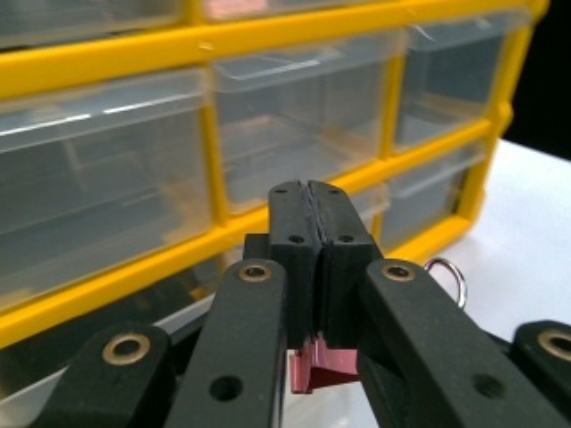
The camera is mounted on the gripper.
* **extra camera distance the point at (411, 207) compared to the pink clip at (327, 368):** 0.223 meters
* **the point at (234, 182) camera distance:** 0.195 meters
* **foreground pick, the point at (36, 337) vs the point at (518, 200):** The point at (36, 337)
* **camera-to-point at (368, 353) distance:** 0.084 meters
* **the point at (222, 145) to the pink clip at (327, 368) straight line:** 0.119 meters
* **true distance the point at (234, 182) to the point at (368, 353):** 0.129 meters
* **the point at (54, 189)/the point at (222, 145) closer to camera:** The point at (54, 189)
